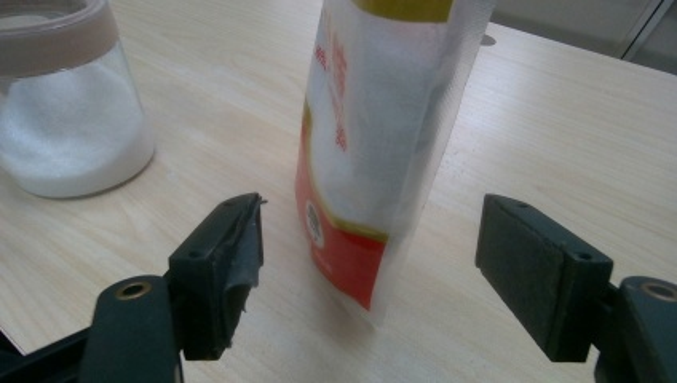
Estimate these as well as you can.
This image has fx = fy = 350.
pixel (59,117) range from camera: 0.166 m
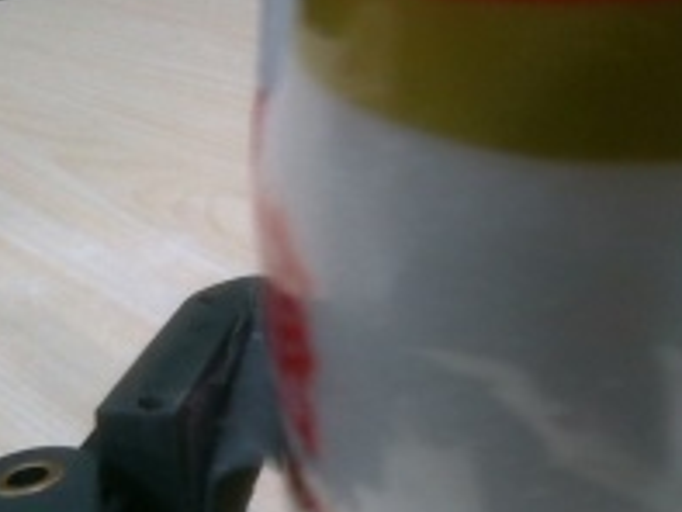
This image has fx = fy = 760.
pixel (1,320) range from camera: 0.254 m
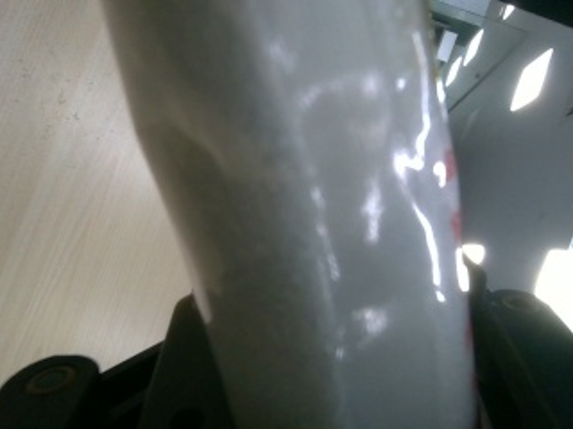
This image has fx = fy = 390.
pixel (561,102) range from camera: 2.599 m
